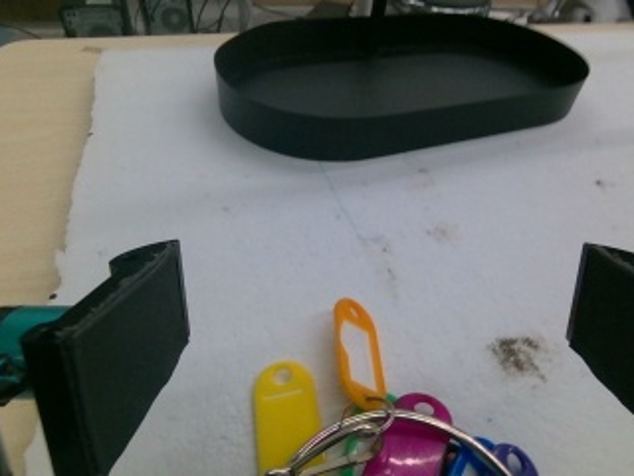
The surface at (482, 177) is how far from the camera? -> 26.4 centimeters.
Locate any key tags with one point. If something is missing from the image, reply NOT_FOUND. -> (365, 417)
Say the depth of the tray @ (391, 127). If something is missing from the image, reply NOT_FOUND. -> 25.8 centimeters.
